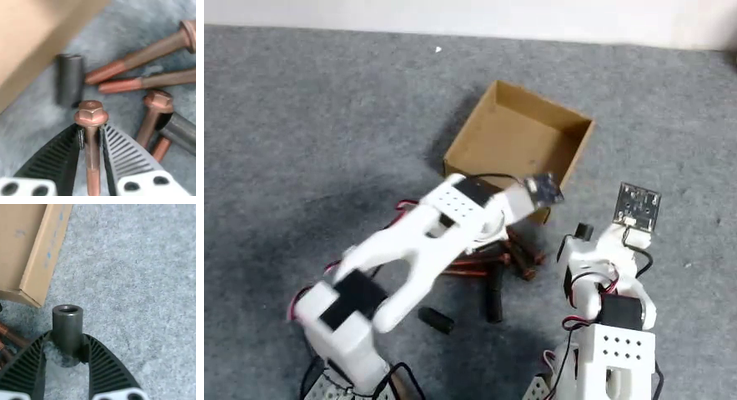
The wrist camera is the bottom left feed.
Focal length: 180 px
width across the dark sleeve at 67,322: 18 mm.
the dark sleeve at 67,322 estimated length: 31 mm.
